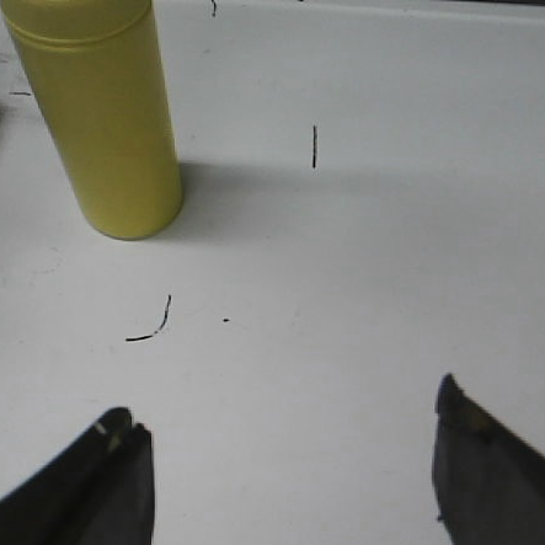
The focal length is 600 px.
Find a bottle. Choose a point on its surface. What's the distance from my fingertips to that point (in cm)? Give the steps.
Where the fingertips would meet: at (293, 447), depth ≈ 11.7 cm
Bottle: at (100, 103), depth ≈ 27.4 cm
Forward = object depth - fingertip depth = 27.4 - 11.7 = 15.7 cm
Right of the fingertips ≈ -8.3 cm
Down from the fingertips ≈ -11.1 cm
Distance = sqrt(forward^2 + right^2 + down^2) = sqrt(15.7^2 + (-8.3)^2 + (-11.1)^2) = 20.9 cm
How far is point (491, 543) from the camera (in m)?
0.089
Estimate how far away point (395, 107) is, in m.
0.439
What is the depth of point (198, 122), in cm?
42.5
